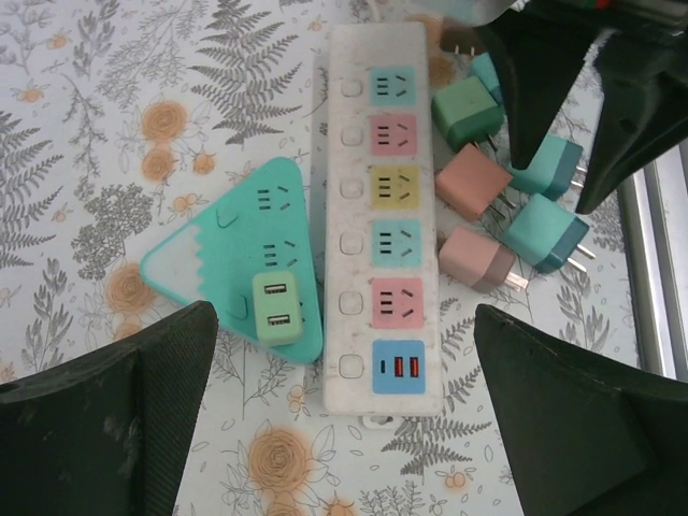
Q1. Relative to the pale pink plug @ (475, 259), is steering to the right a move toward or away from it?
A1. toward

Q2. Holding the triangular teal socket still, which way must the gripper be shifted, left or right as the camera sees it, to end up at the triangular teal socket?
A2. left

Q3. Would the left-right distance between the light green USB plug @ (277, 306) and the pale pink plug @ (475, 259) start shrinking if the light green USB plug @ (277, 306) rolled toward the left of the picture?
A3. no

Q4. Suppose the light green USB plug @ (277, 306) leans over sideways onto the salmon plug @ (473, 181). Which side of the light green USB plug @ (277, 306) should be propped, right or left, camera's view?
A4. right

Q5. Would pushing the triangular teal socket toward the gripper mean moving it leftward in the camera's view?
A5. no

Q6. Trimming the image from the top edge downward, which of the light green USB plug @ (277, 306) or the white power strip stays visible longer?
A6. the light green USB plug

